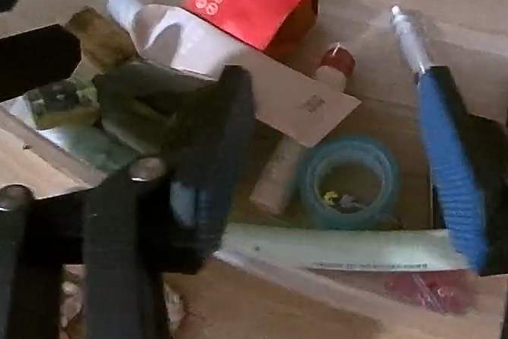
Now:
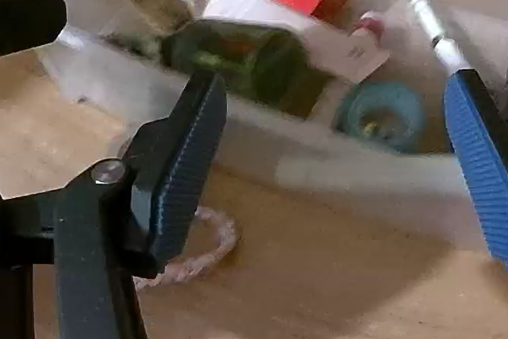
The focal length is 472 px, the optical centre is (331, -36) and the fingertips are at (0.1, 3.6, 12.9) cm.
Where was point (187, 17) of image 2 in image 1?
[130, 52]
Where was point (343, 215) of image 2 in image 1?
[299, 297]
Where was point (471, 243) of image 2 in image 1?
[447, 329]
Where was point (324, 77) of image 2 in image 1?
[278, 132]
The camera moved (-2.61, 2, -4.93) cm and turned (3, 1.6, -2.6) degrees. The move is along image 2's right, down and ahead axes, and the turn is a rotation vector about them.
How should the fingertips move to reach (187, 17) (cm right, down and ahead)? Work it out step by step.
Match in image 1: (130, 52)
Lens distortion: too large to triangulate
Depth ≈ 26.4 cm
Right of the camera ≈ -8.4 cm
Down from the camera ≈ 3.0 cm
From the fingertips = (right, down, depth) - fingertips = (-8.4, 3.0, 26.4) - (0.1, 3.6, 12.9) = (-8.5, -0.6, 13.5) cm
Is that point where the fingertips would close? no
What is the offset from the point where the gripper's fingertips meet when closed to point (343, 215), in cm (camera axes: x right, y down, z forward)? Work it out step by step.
Match in image 1: (299, 297)
Lens distortion: too large to triangulate
Depth ≈ 19.2 cm
Right of the camera ≈ 0.6 cm
Down from the camera ≈ 11.4 cm
From the fingertips = (right, down, depth) - fingertips = (0.6, 11.4, 19.2) - (0.1, 3.6, 12.9) = (0.5, 7.8, 6.3) cm
Is that point where the fingertips would close? no
